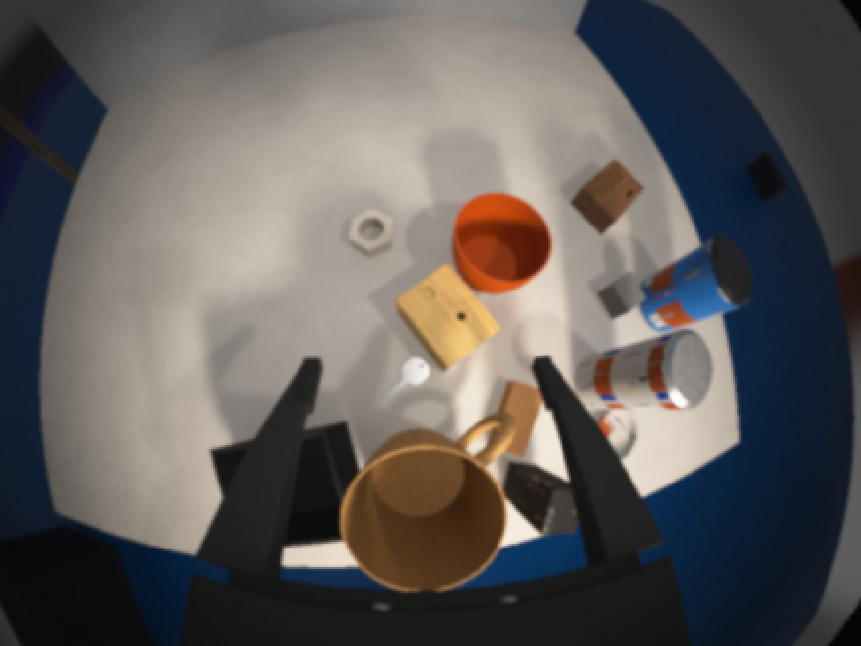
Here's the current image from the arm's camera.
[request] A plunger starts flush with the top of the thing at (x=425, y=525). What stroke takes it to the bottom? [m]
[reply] 0.118 m
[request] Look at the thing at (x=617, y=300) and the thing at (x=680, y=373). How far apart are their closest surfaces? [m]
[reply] 0.041 m
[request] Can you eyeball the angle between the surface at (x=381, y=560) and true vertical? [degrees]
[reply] 0 deg
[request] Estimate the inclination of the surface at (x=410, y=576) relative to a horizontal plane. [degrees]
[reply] 90 deg
